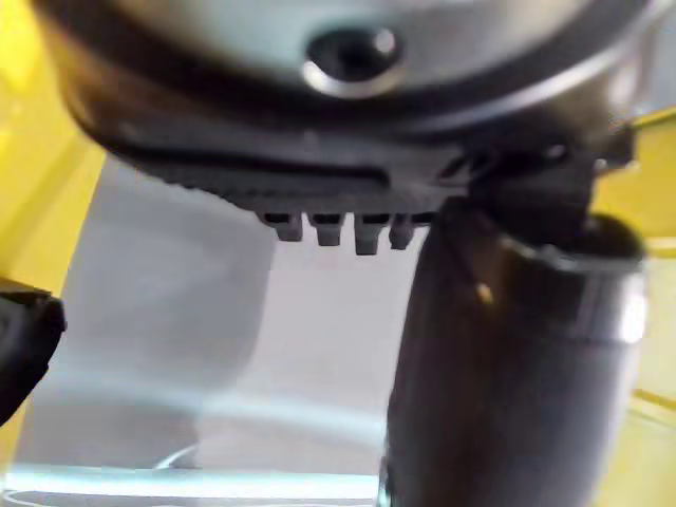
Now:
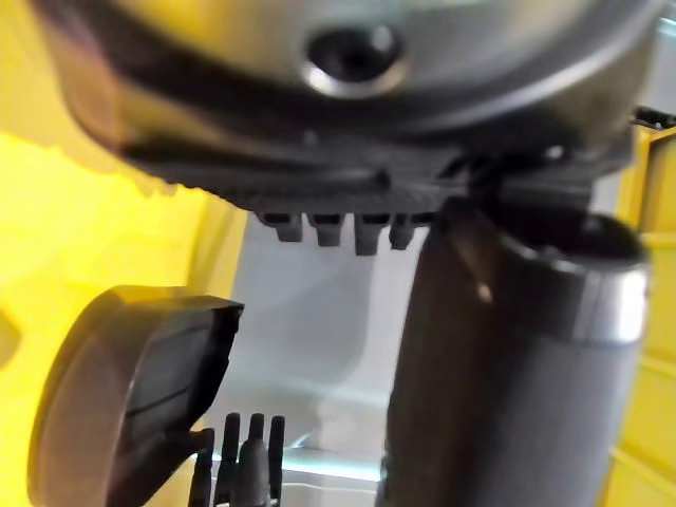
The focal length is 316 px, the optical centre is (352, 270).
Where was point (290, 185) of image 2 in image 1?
on the gripper
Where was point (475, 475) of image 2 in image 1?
on the gripper
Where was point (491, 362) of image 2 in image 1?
on the gripper
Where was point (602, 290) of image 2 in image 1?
moved
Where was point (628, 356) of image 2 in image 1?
on the gripper
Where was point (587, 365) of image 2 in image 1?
moved
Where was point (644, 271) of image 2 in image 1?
on the gripper
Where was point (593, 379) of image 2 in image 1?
moved
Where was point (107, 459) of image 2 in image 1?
out of view
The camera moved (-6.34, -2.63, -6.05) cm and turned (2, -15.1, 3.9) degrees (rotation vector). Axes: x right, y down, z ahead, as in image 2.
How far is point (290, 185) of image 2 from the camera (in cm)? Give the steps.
In image 1: it moves with the camera, so can't triangulate
Estimated depth ~ 6.3 cm
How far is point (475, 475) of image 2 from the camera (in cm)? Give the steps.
In image 1: it moves with the camera, so can't triangulate
Estimated depth ~ 4.6 cm
